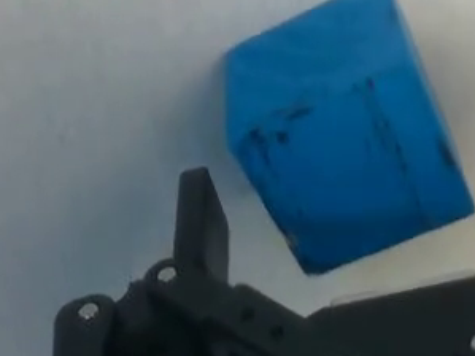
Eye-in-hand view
[request] Please work out how wide the blue cube at (345, 124) is. (in millimeters) Reply in plain English.
[reply] The width of the blue cube at (345, 124) is 49 millimetres.
[request] how long is the blue cube at (345, 124)
(in millimeters) Reply in plain English.
[reply] The longest visible dimension of the blue cube at (345, 124) is 69 millimetres.
[request] In this picture, how far from the camera is the blue cube at (345, 124) (millimeters)? Reply in plain English.
[reply] Relative to the camera, the blue cube at (345, 124) sits at a depth of 232 millimetres.
